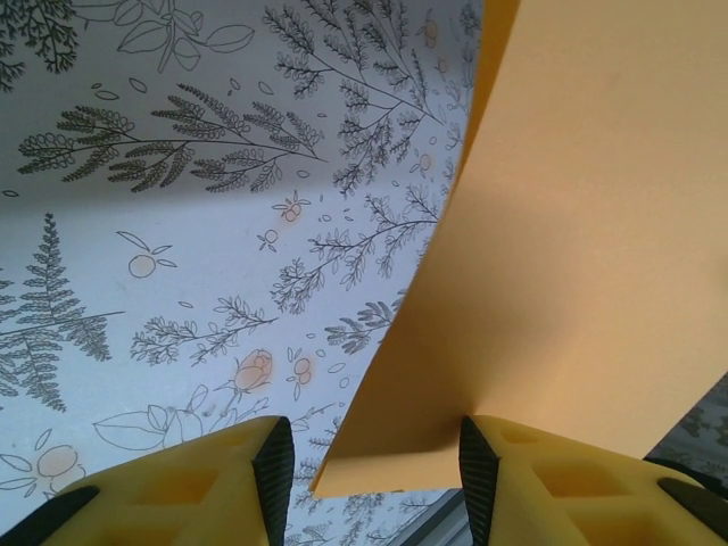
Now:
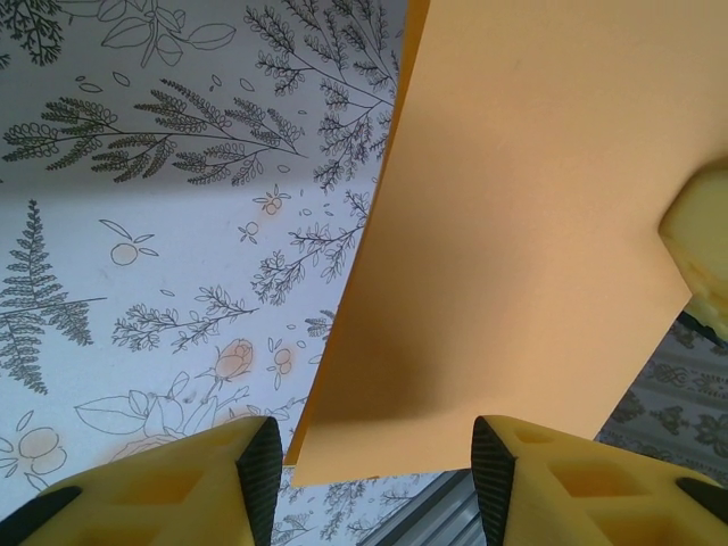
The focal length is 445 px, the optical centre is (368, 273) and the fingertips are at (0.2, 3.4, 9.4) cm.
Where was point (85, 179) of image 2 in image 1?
[102, 189]
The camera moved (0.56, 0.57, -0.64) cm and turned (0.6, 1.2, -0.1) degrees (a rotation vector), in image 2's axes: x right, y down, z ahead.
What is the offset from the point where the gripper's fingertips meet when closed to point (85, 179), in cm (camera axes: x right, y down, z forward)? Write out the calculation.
Same point in image 1: (102, 189)
Lens distortion: small, but the shift is too small to rely on once the turn is undone
Depth by eye ≈ 14.2 cm
Right of the camera = (x - centre x) × depth / focal length = (85 - 368) × 14.2 / 445 = -9.0 cm
Down from the camera = (y - centre y) × depth / focal length = (179 - 273) × 14.2 / 445 = -3.0 cm
From the fingertips = (right, down, depth) - fingertips = (-9.0, -3.0, 14.2) - (0.2, 3.4, 9.4) = (-9.2, -6.4, 4.8) cm
Is that point where the fingertips would close? no
